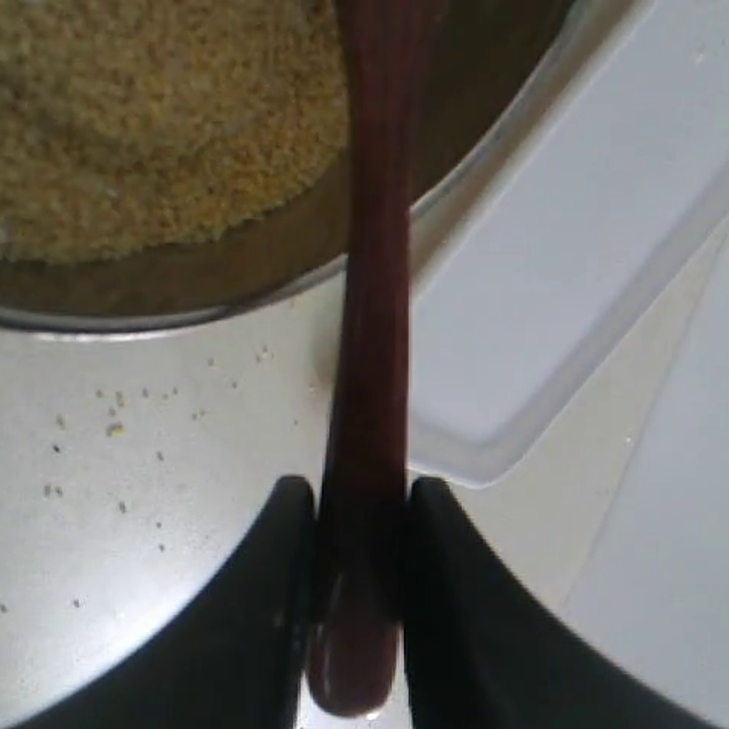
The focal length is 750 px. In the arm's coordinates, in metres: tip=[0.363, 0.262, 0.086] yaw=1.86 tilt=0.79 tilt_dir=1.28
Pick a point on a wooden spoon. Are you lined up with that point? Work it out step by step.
Wooden spoon: pixel (386, 34)
Spot straight below the gripper: (100, 254)
Offset right in the picture: about 0.026 m
Offset up in the picture: about 0.064 m
Picture right, in the arm's axes = (cos(yaw), sin(yaw)) = (cos(1.86), sin(1.86)) = (-0.285, 0.958)
Picture up, in the arm's axes = (-sin(yaw), cos(yaw)) = (-0.958, -0.285)
Move = offset right * picture right + offset up * picture up = 0.026 * (-0.285, 0.958) + 0.064 * (-0.958, -0.285) = (-0.069, 0.007) m
Goal = tip + move = (0.363, 0.262) + (-0.069, 0.007) = (0.294, 0.269) m
Distance to move = sqrt((-0.069)^2 + 0.007^2) = 0.069 m
Lined up (within 0.02 m)? 0.069 >= 0.02, so no
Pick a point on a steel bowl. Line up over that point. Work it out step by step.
Steel bowl: pixel (166, 287)
Spot straight below the gripper: (100, 254)
Offset right in the picture: about -0.010 m, ignoring height (the point only appears right of the landing spot because of the viewpoint)
Offset up in the picture: about 0.035 m, ignoring height (the point only appears below the landing spot because of the viewpoint)
Picture right, in the arm's axes = (cos(yaw), sin(yaw)) = (cos(1.86), sin(1.86)) = (-0.285, 0.958)
Picture up, in the arm's axes = (-sin(yaw), cos(yaw)) = (-0.958, -0.285)
Move = offset right * picture right + offset up * picture up = -0.010 * (-0.285, 0.958) + 0.035 * (-0.958, -0.285) = (-0.031, -0.020) m
Goal = tip + move = (0.363, 0.262) + (-0.031, -0.020) = (0.332, 0.242) m
Distance to move = sqrt((-0.031)^2 + (-0.020)^2) = 0.037 m
Already lined up (within 0.02 m)? 0.037 >= 0.02, so no
